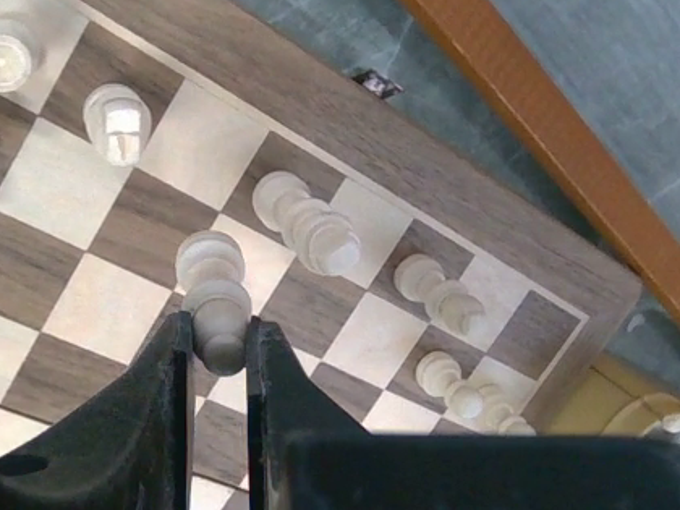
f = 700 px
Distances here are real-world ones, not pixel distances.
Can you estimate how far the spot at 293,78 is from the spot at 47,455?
roughly 0.158 meters

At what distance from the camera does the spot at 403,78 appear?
0.252 meters.

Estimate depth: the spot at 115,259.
Around 0.210 meters.

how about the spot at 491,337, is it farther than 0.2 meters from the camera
Yes.

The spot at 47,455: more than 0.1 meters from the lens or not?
No.

